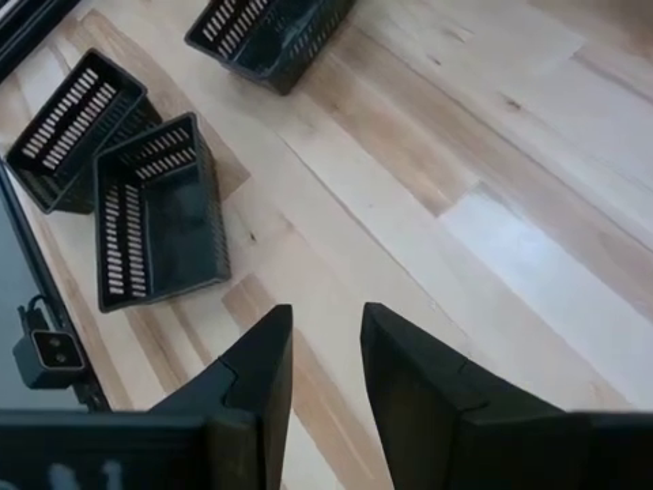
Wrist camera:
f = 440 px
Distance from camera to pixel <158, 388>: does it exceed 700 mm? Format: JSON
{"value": false}
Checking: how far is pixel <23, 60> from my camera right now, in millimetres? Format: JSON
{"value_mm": 576}
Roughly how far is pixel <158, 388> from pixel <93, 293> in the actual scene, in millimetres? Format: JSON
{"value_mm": 128}
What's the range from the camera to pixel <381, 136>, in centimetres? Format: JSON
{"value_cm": 38.1}
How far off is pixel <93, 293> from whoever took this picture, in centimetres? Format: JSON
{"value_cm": 42.5}
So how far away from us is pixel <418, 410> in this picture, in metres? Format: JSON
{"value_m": 0.072}
